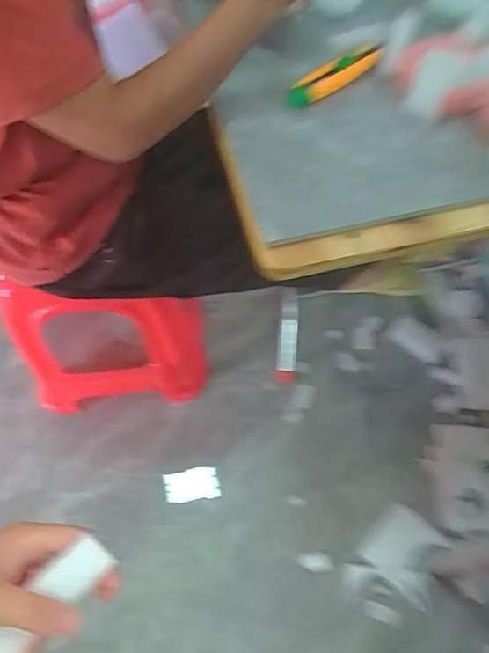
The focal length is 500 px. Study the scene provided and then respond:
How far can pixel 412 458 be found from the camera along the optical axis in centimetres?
112.4

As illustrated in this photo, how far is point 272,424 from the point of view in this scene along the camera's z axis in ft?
3.87

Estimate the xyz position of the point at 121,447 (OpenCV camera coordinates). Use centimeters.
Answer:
(-27.9, 27.5, 113.7)

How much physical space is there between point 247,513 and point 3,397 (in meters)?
0.66

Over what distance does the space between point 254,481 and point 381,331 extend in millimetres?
494

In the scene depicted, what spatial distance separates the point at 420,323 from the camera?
4.171 ft

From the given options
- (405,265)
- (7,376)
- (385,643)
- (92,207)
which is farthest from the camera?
(7,376)

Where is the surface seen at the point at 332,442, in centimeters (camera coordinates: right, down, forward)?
(20.3, 26.6, 114.9)

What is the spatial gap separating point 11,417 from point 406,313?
3.306ft

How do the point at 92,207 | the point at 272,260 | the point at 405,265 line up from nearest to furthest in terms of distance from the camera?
the point at 272,260
the point at 92,207
the point at 405,265

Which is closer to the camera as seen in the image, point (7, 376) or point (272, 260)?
point (272, 260)

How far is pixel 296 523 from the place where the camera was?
105.7cm

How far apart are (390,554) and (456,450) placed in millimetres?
287

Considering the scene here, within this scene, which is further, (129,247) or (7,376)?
(7,376)

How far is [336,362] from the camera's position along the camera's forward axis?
125.0 cm

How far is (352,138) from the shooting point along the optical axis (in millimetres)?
570

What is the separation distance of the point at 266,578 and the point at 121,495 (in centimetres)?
35.3

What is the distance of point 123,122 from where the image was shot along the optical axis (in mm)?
529

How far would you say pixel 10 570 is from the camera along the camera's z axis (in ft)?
1.08

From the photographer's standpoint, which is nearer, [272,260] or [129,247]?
[272,260]

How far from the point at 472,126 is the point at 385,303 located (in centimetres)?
76.1

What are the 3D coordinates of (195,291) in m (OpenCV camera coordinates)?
(-0.081, -0.057, 0.824)

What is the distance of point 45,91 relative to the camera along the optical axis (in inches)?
19.33
